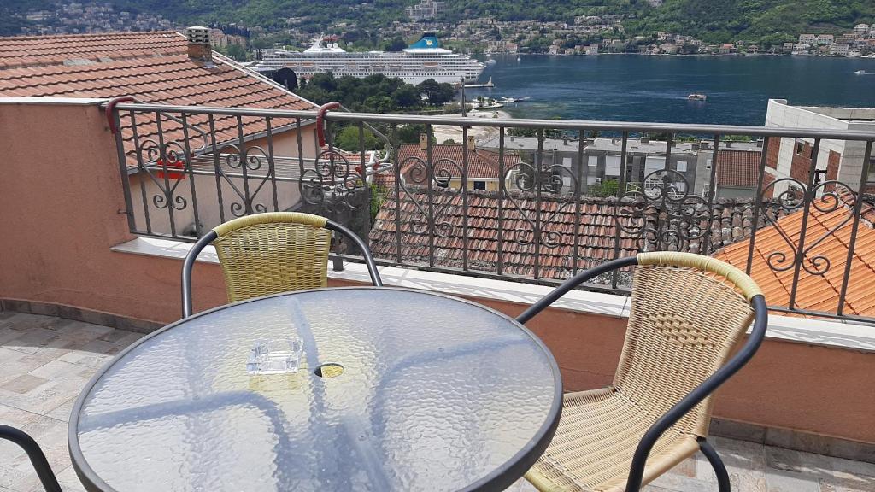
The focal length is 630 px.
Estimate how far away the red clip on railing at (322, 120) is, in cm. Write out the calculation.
Endpoints: (338, 102), (319, 147)
Real span ≈ 22.6 cm
Apparent span = sqrt((338 - 319)^2 + (147 - 102)^2) = 49 px
Distance = focal length * real span / apparent span = 630 * 22.6 / 49 = 290.6 cm
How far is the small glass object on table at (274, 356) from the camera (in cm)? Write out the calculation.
Endpoints: (247, 358), (302, 355)
Real span ≈ 13.4 cm
Apparent span = sqrt((302 - 247)^2 + (358 - 355)^2) = 55 px
Distance = focal length * real span / apparent span = 630 * 13.4 / 55 = 153.5 cm
